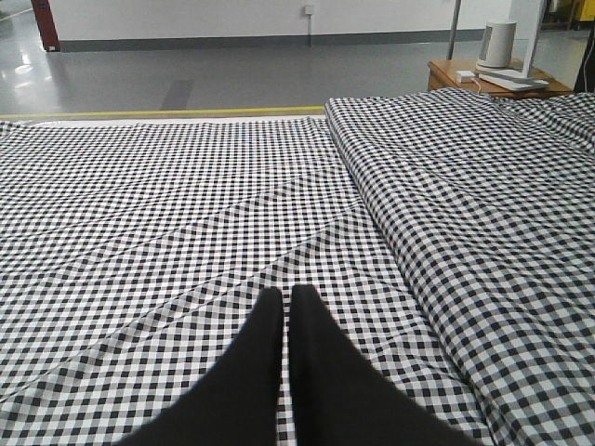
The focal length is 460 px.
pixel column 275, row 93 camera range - 3366 mm
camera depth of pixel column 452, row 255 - 703 mm
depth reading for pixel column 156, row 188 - 1085 mm
